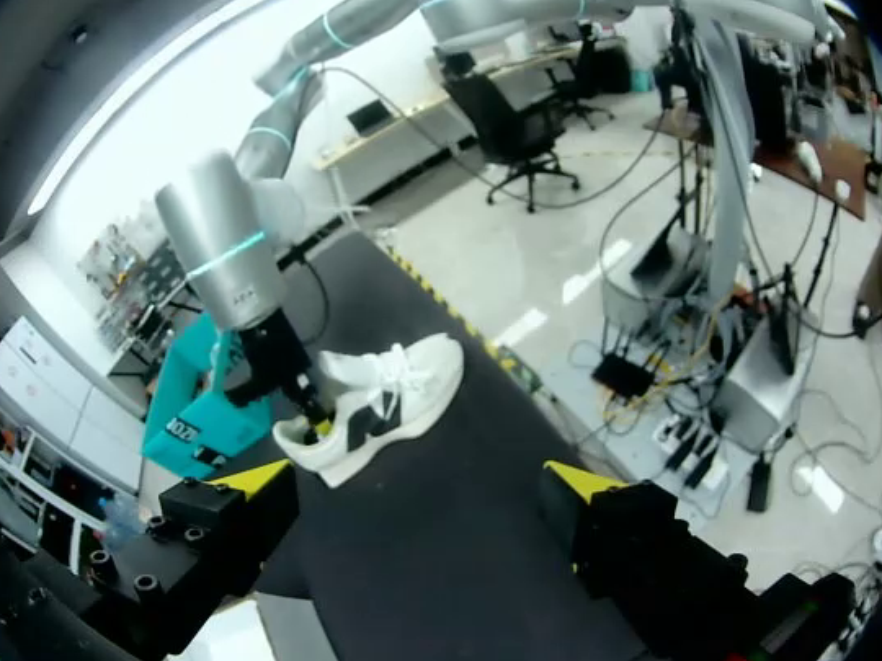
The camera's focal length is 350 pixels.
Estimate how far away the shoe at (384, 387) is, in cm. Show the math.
True size ≈ 28.5 cm
Opposite edges: (282, 449), (457, 343)
Size in pixels = √((457 − 282)² + (449 − 343)²) = 205 px
Distance = focal length × true size / size in pixels = 350 × 28.5 / 205 = 48.7 cm
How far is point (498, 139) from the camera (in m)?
1.782
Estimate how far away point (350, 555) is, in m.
0.386
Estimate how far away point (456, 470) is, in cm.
41.2
